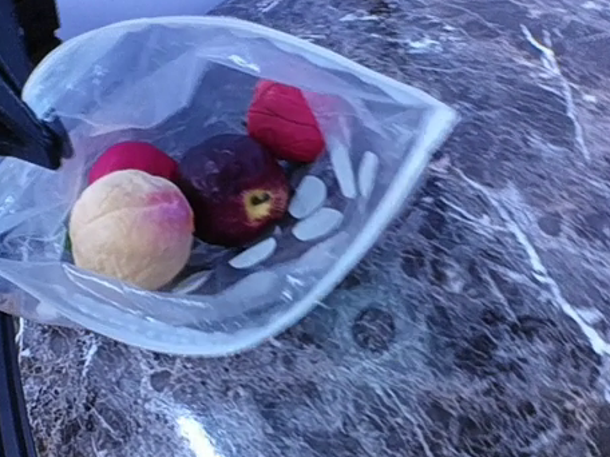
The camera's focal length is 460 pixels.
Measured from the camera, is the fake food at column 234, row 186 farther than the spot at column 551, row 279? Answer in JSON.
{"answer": true}
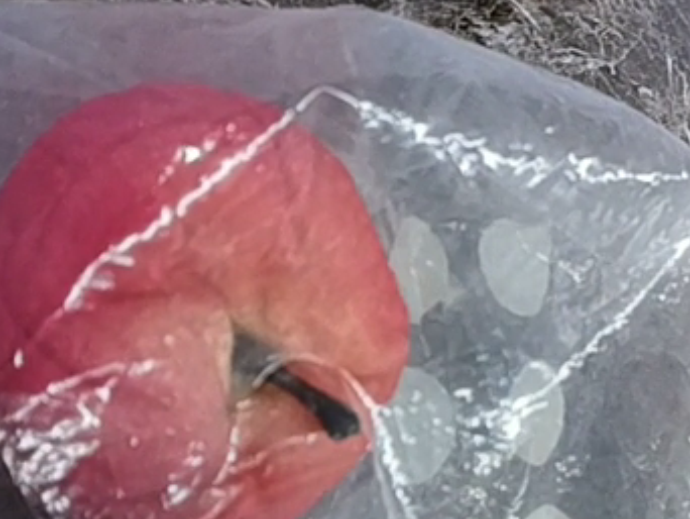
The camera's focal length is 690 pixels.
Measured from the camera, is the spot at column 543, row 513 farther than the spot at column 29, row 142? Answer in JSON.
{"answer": true}
